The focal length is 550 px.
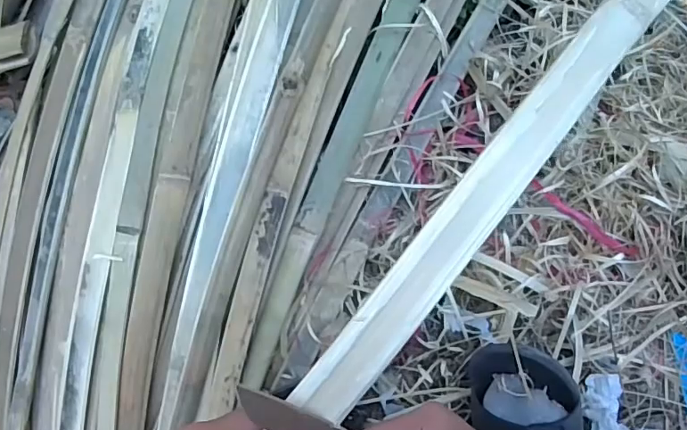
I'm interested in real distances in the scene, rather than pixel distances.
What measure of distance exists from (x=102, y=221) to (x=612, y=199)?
18.98 inches

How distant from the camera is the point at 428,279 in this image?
27.4 centimetres

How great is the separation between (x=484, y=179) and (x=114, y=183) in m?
0.36

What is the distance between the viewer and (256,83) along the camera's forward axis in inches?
19.87

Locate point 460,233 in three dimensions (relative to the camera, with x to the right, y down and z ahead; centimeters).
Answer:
(5.9, 0.8, 27.7)

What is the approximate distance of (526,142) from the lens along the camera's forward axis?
0.926 ft

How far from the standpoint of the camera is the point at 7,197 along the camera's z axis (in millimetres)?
517

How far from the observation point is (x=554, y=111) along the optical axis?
0.933ft

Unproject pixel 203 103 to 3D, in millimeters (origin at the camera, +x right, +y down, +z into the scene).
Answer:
(-132, -112, 514)

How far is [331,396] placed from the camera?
267 mm

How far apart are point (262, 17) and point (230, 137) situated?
0.413ft

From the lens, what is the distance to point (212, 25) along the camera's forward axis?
0.52m

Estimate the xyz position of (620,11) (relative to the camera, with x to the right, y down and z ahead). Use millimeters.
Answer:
(165, -134, 290)

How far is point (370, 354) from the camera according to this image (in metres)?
0.27

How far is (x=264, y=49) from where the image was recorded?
0.51 meters
